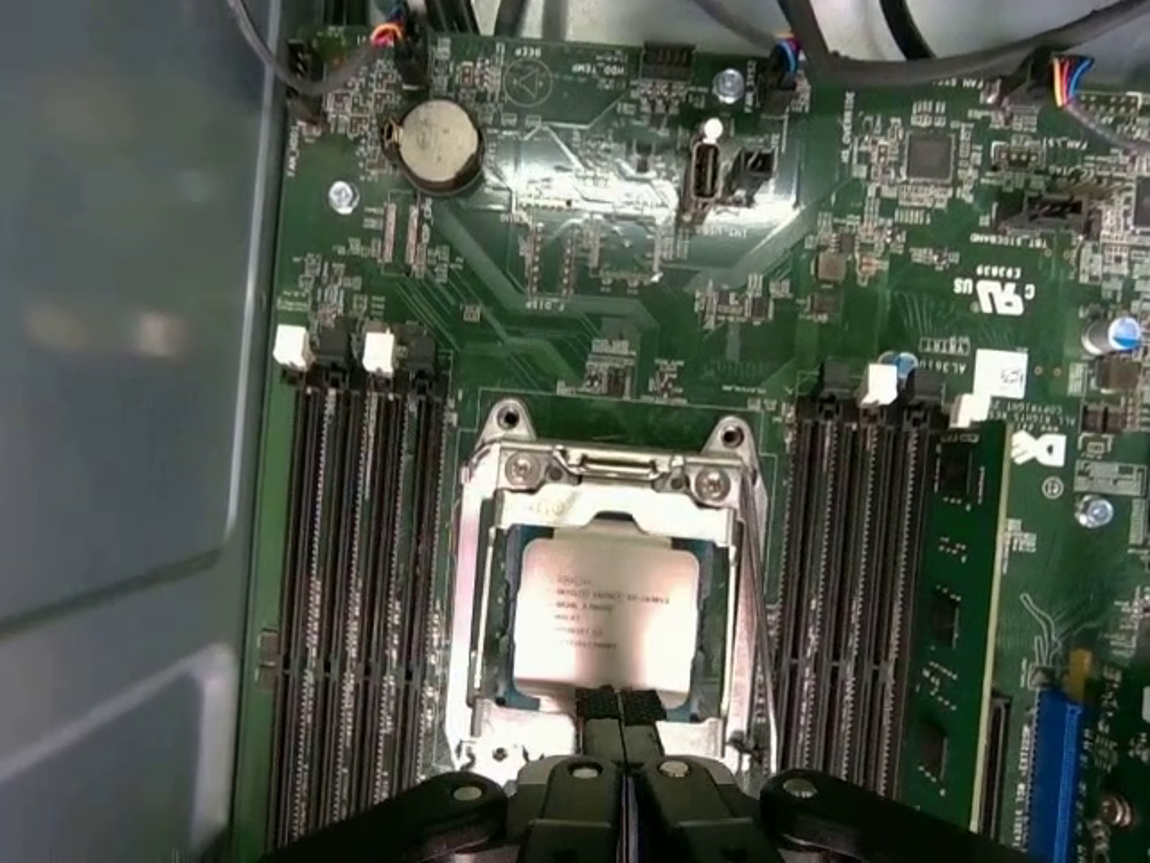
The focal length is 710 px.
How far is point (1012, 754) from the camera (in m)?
0.178
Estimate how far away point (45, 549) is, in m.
0.113
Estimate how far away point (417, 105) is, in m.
0.178
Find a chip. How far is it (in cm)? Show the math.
Pixel: (928, 148)
Edge pixels: (929, 133), (929, 180)
Span in pixels = 180 − 133 = 47 px
Actual span ≈ 1.2 cm
Depth = focal length × actual span / span in pixels = 710 × 1.2 / 47 = 18.1 cm
